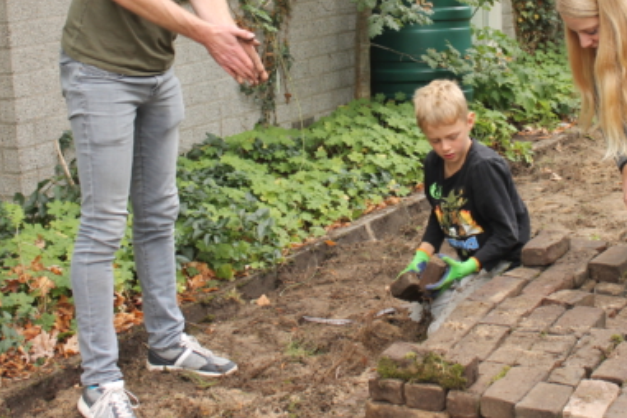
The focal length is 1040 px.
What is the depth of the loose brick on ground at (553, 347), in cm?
290.1
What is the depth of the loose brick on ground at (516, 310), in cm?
316.8
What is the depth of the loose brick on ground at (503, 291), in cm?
335.2
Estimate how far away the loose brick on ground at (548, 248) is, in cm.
359.2
